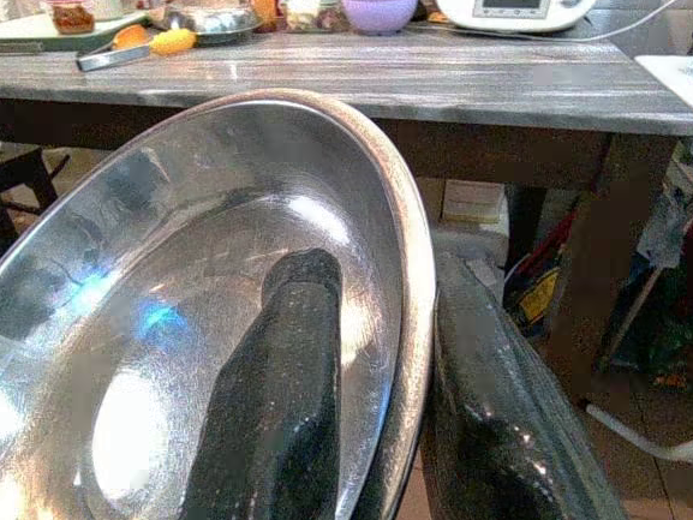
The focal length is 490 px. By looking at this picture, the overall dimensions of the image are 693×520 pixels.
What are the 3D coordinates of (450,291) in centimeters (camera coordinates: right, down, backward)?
(1.7, 0.5, -7.8)

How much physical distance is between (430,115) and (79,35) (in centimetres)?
63.8

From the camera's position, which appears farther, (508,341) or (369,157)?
(369,157)

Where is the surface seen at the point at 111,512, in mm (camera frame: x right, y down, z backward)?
(-67, 71, -138)

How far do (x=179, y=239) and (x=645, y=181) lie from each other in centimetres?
47.0

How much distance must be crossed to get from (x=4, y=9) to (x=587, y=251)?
146.7 centimetres

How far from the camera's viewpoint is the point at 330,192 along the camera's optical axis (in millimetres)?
139

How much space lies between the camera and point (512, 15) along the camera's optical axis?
76.9 cm

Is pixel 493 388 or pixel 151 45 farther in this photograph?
pixel 151 45

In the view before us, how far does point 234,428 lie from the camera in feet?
0.197

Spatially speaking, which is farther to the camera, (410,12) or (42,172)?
(42,172)

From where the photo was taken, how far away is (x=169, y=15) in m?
0.774

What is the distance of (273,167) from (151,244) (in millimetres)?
63

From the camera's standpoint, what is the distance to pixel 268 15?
0.872 metres

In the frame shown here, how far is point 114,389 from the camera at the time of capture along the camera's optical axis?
164 millimetres

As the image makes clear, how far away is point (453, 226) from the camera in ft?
3.554

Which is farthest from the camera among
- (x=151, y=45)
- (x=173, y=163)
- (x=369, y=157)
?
(x=151, y=45)

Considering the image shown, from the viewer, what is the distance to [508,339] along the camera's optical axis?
69mm

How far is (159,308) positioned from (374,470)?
0.424ft

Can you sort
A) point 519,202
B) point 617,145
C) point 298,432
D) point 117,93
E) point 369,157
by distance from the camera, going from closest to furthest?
1. point 298,432
2. point 369,157
3. point 617,145
4. point 117,93
5. point 519,202

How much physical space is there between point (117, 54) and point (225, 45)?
17.4 cm

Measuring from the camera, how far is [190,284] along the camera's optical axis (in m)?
0.171

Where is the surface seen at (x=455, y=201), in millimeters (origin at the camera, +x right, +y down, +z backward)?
(235, -127, -1050)
